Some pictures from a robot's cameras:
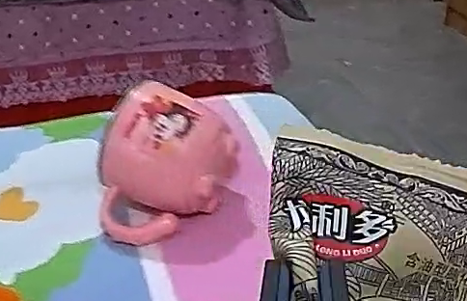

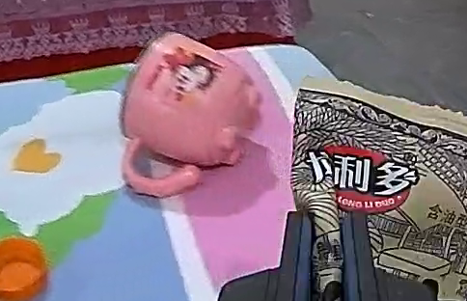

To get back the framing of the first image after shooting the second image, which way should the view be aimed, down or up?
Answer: Up
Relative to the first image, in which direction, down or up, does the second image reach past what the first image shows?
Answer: Down
